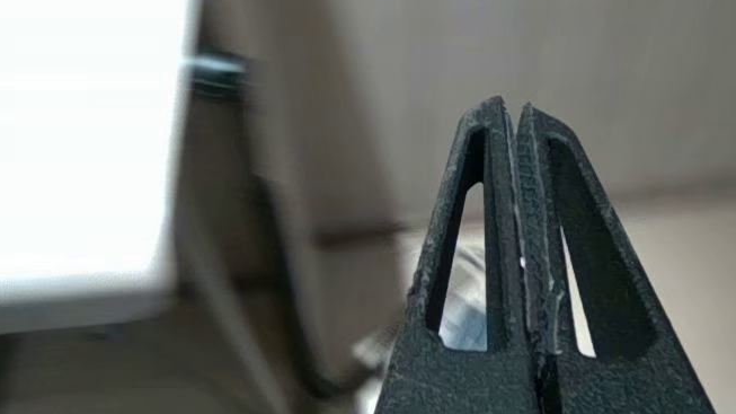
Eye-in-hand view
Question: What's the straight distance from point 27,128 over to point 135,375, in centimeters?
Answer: About 81.9 cm apart.

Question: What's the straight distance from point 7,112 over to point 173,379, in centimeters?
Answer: About 81.5 cm apart.

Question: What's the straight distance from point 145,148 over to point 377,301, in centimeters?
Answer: About 83.8 cm apart.

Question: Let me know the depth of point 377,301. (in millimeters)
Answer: Roughly 1219 mm.

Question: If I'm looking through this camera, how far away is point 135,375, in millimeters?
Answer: I'd say 1172 mm.

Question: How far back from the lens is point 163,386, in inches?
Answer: That's 46.1 in.

